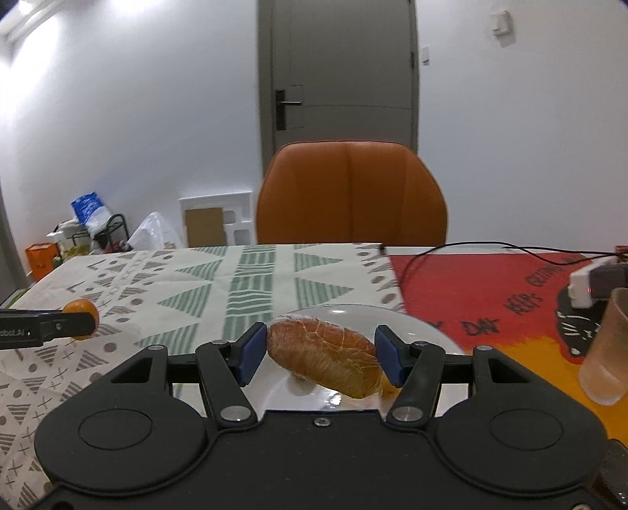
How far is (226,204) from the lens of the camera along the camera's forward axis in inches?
63.94

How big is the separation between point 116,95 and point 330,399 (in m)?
2.030

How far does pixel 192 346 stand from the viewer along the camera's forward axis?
27.3cm

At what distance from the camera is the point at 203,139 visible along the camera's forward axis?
147.7cm

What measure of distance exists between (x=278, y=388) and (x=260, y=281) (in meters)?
0.182

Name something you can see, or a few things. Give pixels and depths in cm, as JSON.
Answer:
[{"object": "white plate", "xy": [353, 314], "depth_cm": 27.3}, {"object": "wrapped oblong fruit", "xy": [324, 355], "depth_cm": 12.1}]

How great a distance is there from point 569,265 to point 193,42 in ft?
6.267

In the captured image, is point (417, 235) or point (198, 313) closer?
point (198, 313)

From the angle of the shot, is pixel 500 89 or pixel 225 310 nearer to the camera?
pixel 225 310

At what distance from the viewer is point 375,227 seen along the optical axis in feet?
2.449

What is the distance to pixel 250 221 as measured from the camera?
1.671m

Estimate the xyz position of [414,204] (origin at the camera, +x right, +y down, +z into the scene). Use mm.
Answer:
(232, -139, 705)

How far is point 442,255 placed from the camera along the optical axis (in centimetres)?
46.7

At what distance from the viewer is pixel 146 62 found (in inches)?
48.07

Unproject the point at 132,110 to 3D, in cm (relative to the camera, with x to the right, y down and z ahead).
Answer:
(-116.3, -91.4, 134.4)

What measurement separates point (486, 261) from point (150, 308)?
0.518 m

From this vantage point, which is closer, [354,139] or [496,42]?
[496,42]

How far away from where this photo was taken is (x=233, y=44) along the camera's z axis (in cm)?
124.3
